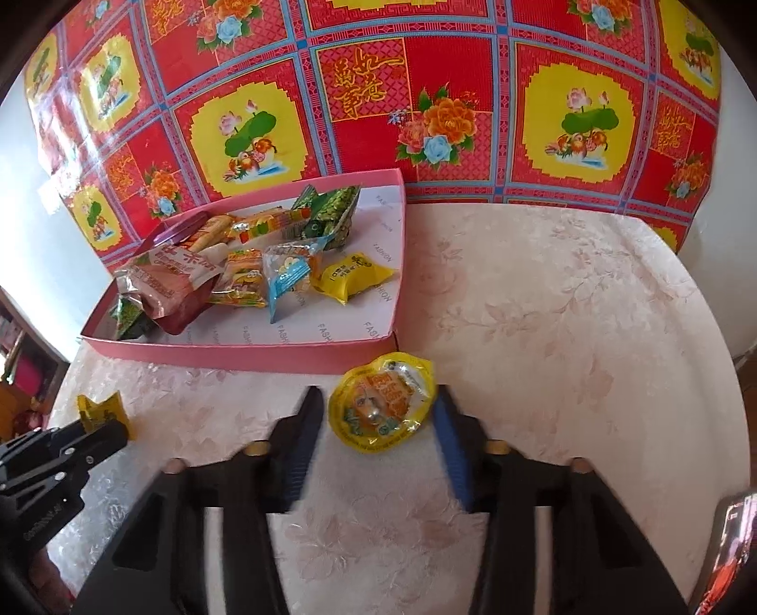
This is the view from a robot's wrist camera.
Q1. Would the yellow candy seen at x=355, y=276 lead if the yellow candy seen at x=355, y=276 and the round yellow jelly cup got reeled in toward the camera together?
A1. no

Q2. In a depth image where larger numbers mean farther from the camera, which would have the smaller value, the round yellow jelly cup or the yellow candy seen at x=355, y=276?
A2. the round yellow jelly cup

